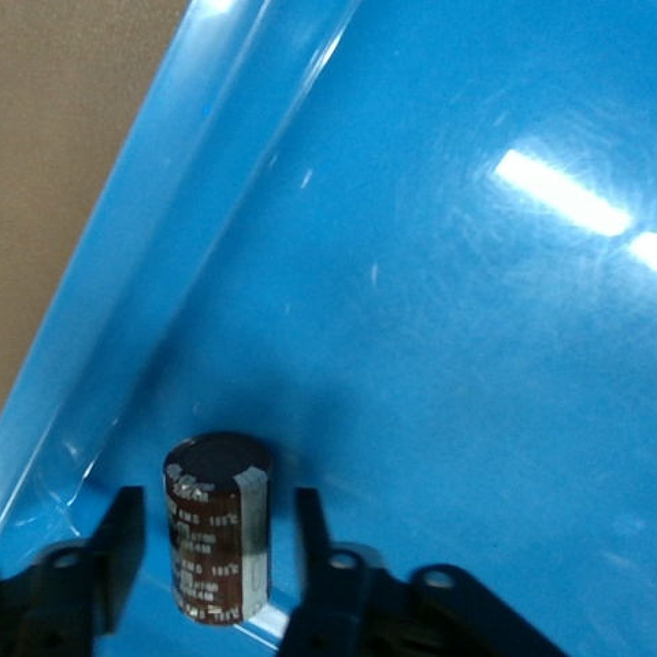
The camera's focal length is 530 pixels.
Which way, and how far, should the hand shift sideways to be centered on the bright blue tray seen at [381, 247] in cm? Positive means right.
+4.3
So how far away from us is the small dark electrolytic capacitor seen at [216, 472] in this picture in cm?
13.6
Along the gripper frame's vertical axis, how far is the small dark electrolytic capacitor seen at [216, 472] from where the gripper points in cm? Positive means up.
+2.9
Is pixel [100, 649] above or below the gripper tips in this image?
below
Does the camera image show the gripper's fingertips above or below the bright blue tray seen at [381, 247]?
below
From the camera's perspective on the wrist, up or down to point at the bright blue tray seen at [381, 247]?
up
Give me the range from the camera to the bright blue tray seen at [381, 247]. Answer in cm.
13.3
